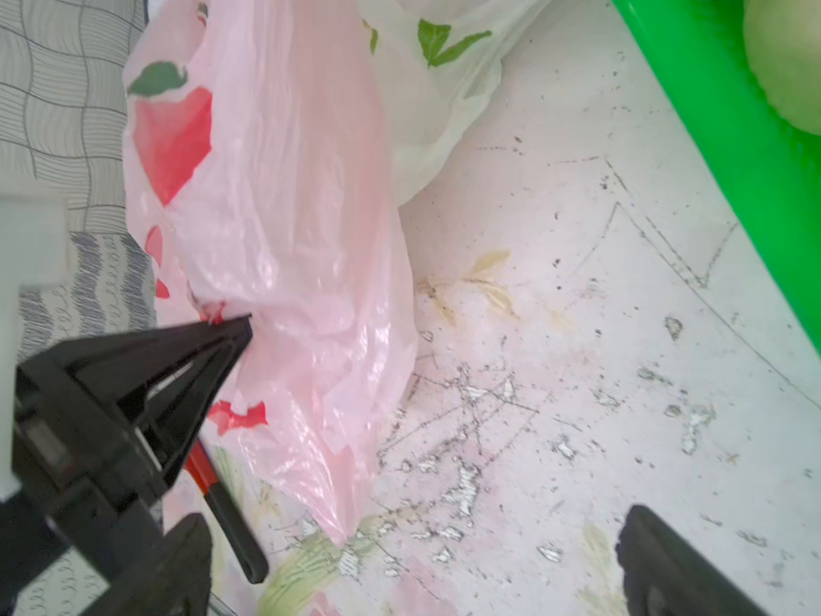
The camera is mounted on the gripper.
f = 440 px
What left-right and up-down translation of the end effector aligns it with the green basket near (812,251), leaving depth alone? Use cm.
10.6 centimeters right / 4.2 centimeters up

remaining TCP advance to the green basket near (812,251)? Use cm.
approximately 4.7 centimeters

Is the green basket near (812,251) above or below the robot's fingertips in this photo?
above

